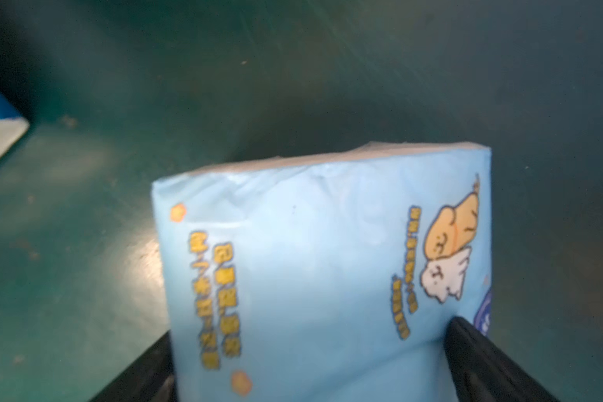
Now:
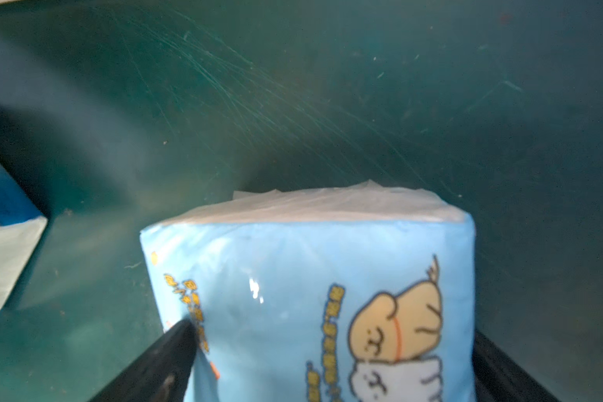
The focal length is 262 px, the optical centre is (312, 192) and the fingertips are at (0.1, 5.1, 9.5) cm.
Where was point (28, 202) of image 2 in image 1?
[2, 99]
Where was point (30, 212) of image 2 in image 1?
[7, 110]
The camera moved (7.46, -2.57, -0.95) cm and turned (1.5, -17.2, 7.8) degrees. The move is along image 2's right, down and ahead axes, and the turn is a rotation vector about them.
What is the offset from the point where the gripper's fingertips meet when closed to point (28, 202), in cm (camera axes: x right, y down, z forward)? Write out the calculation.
In image 1: (2, 99)
Lens distortion: small
Corrected for the turn = (2, 99) rotated by (-1.5, 17.2, -7.8) degrees = (139, 156)
Parallax in x = 139 − 28 = 111 px
Pixels from centre = 139 − 312 = -173 px
Depth = (focal length × move right − pixels from centre × move ahead) / parallax = (262 × 7.46 − (-173) × (-0.95)) / 111 = (1954.52 − 164.35) / 111 = 1790.17 / 111 = 16.1 cm
Right of the camera = (x − centre x) × depth / focal length = (28 − 312) × 16.1 / 262 = -17.5 cm
Down from the camera = (y − centre y) × depth / focal length = (202 − 192) × 16.1 / 262 = 0.6 cm
Offset = (right, down, depth) − fingertips = (-17.5, 0.6, 16.1) − (0.1, 5.1, 9.5) = (-17.6, -4.5, 6.6) cm
If I closed now, would that point be between the fingertips? no
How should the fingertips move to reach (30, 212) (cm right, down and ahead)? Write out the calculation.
In image 1: (7, 110)
Lens distortion: small
Corrected for the turn = (7, 110) rotated by (-1.5, 17.2, -7.8) degrees = (143, 163)
Parallax in x = 143 − 30 = 113 px
Pixels from centre = 143 − 312 = -169 px
Depth = (focal length × move right − pixels from centre × move ahead) / parallax = (262 × 7.46 − (-169) × (-0.95)) / 113 = (1954.52 − 160.55) / 113 = 1793.97 / 113 = 15.9 cm
Right of the camera = (x − centre x) × depth / focal length = (30 − 312) × 15.9 / 262 = -17.1 cm
Down from the camera = (y − centre y) × depth / focal length = (212 − 192) × 15.9 / 262 = 1.2 cm
Offset = (right, down, depth) − fingertips = (-17.1, 1.2, 15.9) − (0.1, 5.1, 9.5) = (-17.2, -3.9, 6.4) cm
If I closed now, would that point be between the fingertips? no
